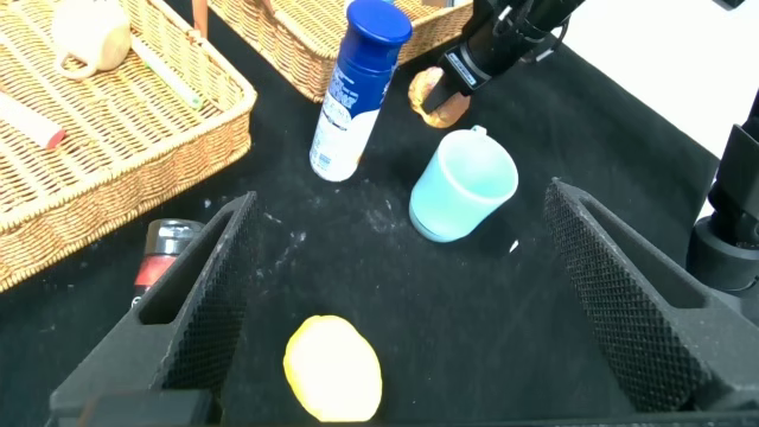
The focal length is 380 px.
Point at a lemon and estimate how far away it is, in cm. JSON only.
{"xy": [335, 368], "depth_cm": 25.7}
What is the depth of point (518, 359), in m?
0.355
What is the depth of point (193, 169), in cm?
33.7
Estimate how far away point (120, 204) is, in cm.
29.8
